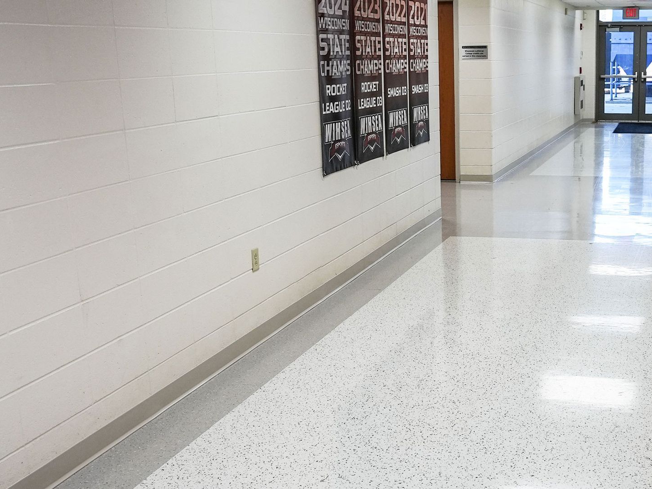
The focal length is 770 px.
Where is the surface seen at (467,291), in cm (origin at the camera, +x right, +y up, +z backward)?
(95, -32, -516)

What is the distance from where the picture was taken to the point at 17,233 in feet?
9.05

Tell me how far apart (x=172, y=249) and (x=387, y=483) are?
1515 mm

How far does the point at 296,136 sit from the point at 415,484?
2537mm

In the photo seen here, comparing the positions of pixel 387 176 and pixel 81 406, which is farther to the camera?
pixel 387 176

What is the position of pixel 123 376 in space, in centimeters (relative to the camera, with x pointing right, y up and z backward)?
(-88, -57, -334)

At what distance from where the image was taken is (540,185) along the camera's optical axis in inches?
362

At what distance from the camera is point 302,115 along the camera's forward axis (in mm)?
4823

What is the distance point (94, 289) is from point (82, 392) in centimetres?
42

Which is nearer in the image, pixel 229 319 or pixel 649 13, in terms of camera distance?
pixel 229 319

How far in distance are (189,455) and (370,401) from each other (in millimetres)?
870

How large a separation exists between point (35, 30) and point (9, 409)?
137cm

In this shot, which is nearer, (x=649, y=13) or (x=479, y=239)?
(x=479, y=239)

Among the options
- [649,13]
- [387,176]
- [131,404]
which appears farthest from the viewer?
[649,13]

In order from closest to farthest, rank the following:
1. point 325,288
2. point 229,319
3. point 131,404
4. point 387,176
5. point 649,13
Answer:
1. point 131,404
2. point 229,319
3. point 325,288
4. point 387,176
5. point 649,13

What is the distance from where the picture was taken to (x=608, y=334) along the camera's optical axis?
4221 mm

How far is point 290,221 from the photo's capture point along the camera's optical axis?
15.4 ft

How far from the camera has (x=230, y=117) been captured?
404cm

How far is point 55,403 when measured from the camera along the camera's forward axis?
9.74ft

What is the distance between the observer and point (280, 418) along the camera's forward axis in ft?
11.2

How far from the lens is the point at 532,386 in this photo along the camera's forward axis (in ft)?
11.8

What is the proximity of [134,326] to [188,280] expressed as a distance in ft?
1.43

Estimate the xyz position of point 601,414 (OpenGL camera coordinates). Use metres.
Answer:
(1.18, -0.73, -3.28)
